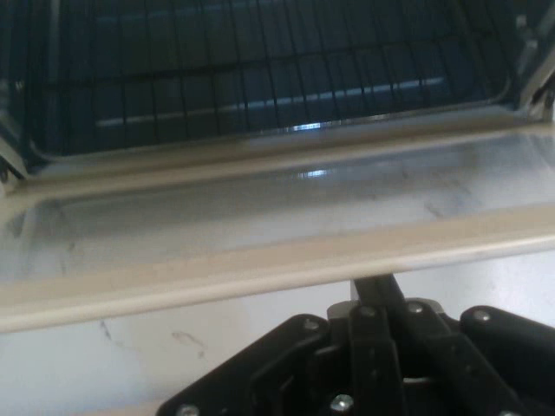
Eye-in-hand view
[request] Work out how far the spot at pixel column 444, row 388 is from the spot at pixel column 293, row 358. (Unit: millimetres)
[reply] 34 millimetres
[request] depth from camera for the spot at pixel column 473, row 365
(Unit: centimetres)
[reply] 11 centimetres
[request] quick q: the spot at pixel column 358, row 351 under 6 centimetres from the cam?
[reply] no
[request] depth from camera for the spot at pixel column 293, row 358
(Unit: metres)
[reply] 0.12 metres
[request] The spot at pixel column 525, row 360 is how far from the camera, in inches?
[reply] 5 inches
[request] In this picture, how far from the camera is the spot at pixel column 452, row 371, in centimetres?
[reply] 10 centimetres
